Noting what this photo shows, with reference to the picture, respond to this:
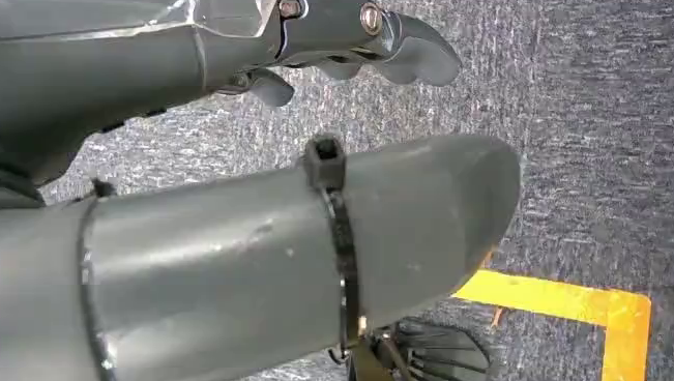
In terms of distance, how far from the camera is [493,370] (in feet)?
1.834

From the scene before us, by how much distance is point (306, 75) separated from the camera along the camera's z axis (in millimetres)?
703

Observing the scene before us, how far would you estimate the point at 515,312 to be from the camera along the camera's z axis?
554 millimetres

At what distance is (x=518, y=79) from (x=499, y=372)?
370mm

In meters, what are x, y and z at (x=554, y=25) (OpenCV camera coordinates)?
(0.273, -0.207, 0.558)

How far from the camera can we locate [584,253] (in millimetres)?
526

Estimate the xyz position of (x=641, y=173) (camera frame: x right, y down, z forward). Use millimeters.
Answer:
(348, -19, 508)

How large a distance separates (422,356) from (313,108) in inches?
15.34

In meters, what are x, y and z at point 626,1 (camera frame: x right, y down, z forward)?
(0.344, -0.224, 0.526)

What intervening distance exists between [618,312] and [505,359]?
14.1 cm

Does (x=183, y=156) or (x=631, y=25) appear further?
(x=183, y=156)

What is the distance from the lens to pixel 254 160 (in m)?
0.735

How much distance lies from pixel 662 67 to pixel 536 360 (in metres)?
0.372

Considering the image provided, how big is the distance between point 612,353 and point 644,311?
0.060 meters

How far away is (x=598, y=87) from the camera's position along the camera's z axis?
53.2cm

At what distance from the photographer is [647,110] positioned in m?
0.510

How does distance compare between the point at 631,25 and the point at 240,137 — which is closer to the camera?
the point at 631,25

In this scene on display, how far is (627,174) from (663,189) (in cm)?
3.8

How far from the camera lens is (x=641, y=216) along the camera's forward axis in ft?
1.654

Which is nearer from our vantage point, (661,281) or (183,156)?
(661,281)

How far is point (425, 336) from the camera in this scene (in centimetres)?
58.5
